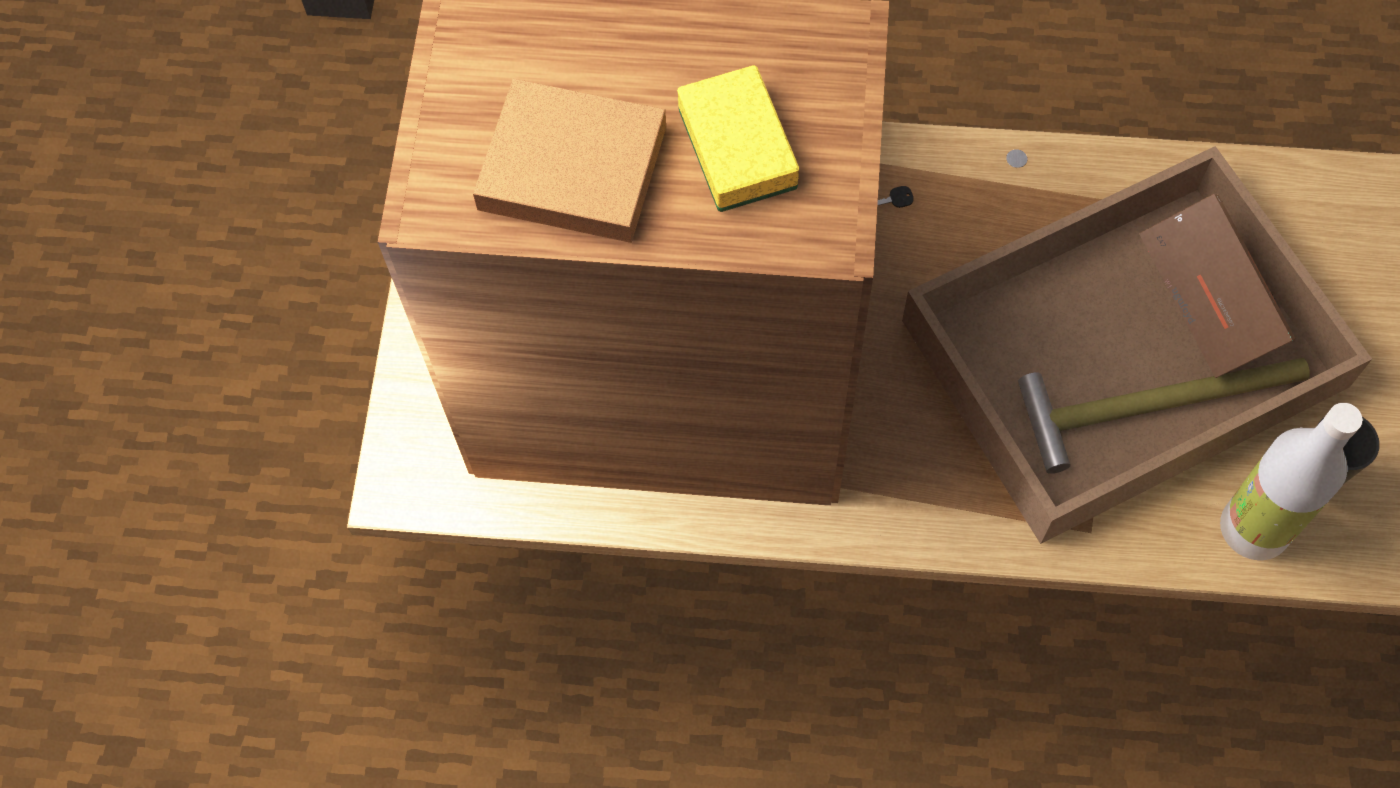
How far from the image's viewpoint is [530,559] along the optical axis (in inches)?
99.05

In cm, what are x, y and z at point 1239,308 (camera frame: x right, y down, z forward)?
(57.8, -9.2, 186.5)

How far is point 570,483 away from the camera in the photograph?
74.77 inches

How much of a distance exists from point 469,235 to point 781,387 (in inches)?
13.59

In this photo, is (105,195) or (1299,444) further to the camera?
(105,195)

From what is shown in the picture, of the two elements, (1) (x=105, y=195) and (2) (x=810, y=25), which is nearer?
(2) (x=810, y=25)

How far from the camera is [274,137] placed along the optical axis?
2.812 metres

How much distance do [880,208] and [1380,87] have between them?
1211 millimetres

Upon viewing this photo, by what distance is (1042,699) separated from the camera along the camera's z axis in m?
2.419

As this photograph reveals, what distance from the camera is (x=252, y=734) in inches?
95.31

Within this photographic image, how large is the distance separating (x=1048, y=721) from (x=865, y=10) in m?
1.240

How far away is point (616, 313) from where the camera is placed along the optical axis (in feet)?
4.922

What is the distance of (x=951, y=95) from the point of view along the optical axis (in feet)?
9.249

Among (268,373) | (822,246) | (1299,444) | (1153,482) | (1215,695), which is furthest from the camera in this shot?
(268,373)

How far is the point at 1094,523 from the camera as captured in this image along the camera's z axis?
6.150 feet

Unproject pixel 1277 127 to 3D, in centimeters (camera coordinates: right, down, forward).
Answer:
(92.4, -42.6, 278.3)

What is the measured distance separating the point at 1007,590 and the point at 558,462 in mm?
894
